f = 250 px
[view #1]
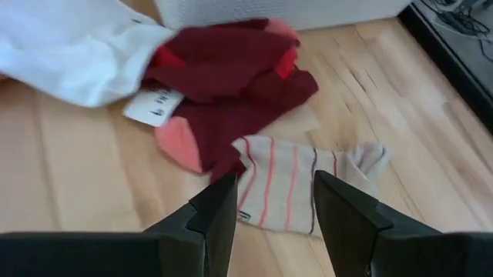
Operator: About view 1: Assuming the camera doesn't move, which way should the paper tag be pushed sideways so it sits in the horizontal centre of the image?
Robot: right
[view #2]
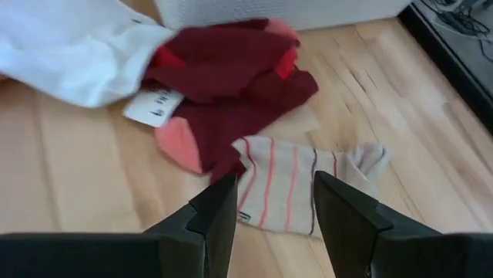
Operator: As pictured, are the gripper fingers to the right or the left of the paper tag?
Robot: right
